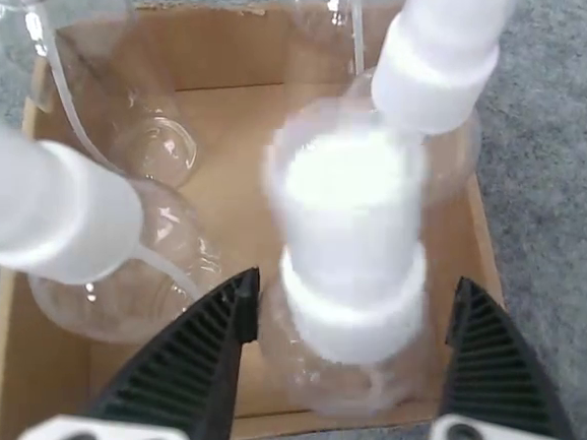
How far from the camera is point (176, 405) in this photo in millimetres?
88

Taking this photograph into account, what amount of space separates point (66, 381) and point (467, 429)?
158mm

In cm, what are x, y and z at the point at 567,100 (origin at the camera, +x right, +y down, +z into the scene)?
(14.6, -6.4, 24.4)

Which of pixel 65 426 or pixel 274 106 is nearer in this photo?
pixel 65 426

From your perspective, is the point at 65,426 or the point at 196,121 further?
the point at 196,121

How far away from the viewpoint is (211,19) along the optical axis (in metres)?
0.204

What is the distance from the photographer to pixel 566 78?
24.8 cm

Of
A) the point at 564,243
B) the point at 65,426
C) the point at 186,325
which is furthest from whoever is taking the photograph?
the point at 564,243

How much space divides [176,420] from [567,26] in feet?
0.956

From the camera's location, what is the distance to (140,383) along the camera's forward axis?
0.294ft

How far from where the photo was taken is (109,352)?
201mm

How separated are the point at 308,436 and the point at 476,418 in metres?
0.125

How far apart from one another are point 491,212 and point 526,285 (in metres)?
0.037

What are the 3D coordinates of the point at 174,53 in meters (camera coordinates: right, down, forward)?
(-0.057, -0.080, 0.222)

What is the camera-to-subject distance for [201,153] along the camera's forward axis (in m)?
0.241

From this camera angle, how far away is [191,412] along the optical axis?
3.43 inches

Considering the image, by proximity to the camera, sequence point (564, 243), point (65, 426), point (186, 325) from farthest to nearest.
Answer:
point (564, 243), point (186, 325), point (65, 426)

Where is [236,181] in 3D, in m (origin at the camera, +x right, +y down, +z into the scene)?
(-0.029, -0.020, 0.236)

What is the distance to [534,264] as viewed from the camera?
213 millimetres

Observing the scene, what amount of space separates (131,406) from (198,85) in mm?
195

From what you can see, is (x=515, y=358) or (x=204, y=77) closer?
(x=515, y=358)

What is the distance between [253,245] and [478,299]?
0.129m

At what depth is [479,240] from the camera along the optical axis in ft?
0.553
